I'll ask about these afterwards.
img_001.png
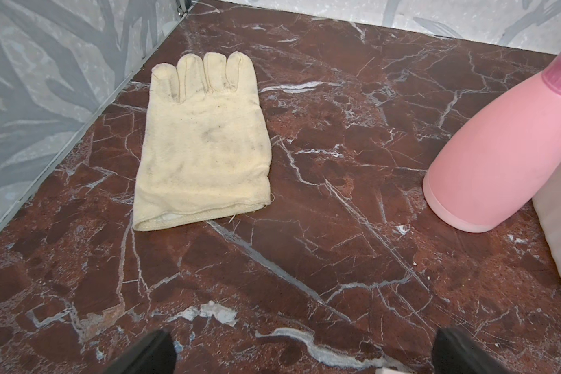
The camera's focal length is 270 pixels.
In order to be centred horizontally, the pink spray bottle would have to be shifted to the left.
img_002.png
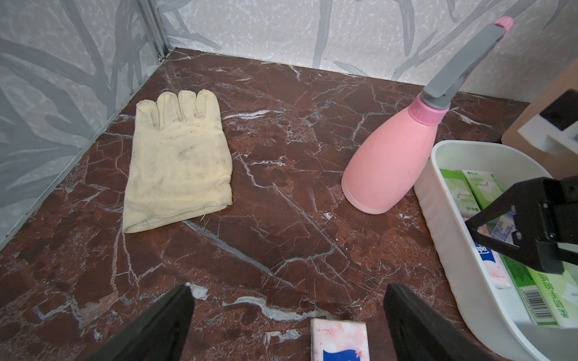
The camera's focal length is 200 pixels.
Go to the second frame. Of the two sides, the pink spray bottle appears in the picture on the right.
